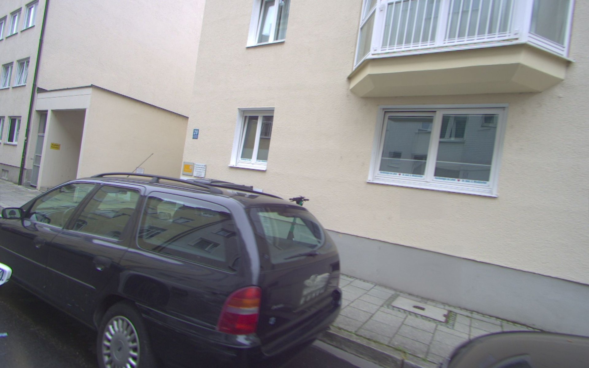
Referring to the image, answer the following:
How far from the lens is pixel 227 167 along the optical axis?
23.8 ft

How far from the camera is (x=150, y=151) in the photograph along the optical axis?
1289cm

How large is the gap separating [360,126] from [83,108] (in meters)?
10.7

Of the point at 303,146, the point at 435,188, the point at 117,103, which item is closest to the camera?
the point at 435,188

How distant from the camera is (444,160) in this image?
16.7 feet

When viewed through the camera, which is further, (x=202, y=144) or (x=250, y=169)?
(x=202, y=144)

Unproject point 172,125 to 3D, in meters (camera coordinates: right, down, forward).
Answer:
(-5.53, -2.85, 13.54)

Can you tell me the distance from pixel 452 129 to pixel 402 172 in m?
1.05

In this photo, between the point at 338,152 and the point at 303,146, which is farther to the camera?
the point at 303,146

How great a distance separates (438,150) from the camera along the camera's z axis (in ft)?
16.7

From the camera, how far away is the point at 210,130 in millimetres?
7686

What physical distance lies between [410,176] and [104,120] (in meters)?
11.2

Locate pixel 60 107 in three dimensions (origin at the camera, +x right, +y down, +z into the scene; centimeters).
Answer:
(-945, -327, 1218)

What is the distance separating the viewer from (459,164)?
4.92 metres

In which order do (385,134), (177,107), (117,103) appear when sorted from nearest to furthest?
(385,134) < (117,103) < (177,107)

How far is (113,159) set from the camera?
38.4 ft

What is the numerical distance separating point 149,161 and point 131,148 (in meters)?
0.88

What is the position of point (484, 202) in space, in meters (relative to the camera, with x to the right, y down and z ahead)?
(2.84, 0.15, 4.55)

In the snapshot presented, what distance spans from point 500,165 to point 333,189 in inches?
107

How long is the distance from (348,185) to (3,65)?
2102cm

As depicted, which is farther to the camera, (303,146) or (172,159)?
(172,159)

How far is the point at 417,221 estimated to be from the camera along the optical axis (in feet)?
16.4

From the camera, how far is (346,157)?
5.70 meters
